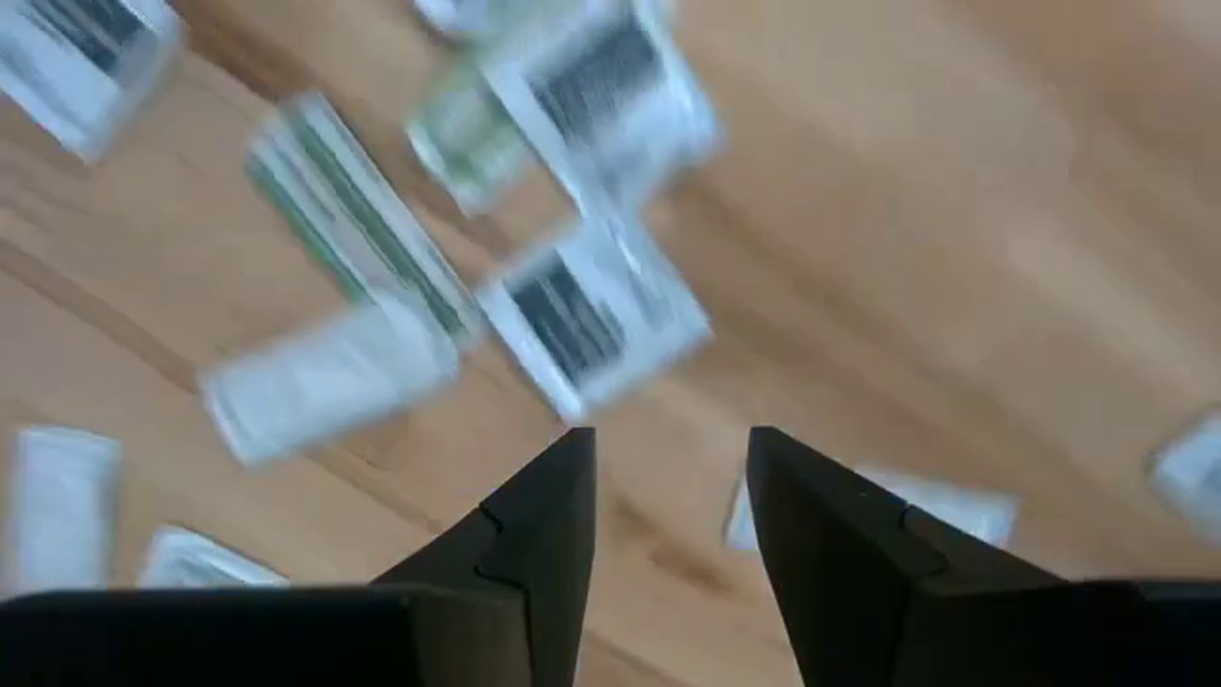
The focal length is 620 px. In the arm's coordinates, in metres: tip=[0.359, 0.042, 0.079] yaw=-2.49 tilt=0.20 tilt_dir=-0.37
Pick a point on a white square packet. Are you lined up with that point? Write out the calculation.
White square packet: pixel (592, 313)
Where the gripper would land: (685, 352)
Error right in the image ≈ -0.029 m
Error up in the image ≈ 0.012 m
Image right, in the arm's axes = (cos(yaw), sin(yaw)) = (cos(-2.49), sin(-2.49)) = (-0.795, -0.606)
Image up, in the arm's axes = (-sin(yaw), cos(yaw)) = (0.606, -0.795)
Move = error right × image right + error up × image up = -0.029 × (-0.795, -0.606) + 0.012 × (0.606, -0.795) = (0.030, 0.008) m
Goal = tip + move = (0.359, 0.042) + (0.030, 0.008) = (0.389, 0.050) m
Distance to move = √(0.030² + 0.008²) = 0.031 m
Lined up (within 0.02 m)? 0.031 ≥ 0.02, so no
